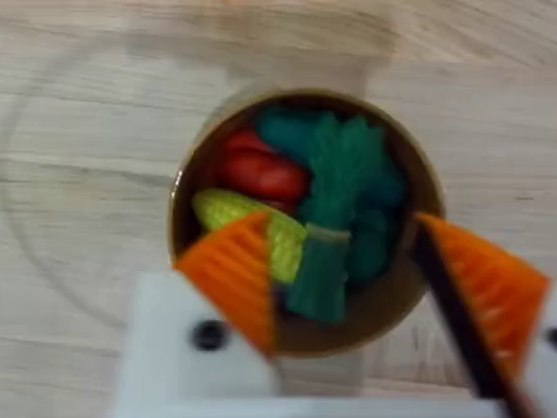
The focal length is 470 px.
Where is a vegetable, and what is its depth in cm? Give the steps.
Pixel: (257, 173)
Edges: (219, 165), (307, 184)
Apparent span = √((307 − 219)² + (184 − 165)²) = 90 px
True span ≈ 5.4 cm
Depth = focal length × true span ÷ apparent span = 470 × 5.4 ÷ 90 = 28.2 cm
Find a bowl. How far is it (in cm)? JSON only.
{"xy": [381, 302], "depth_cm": 27.0}
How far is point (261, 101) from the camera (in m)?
0.258
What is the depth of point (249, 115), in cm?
26.9
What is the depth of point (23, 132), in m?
0.344
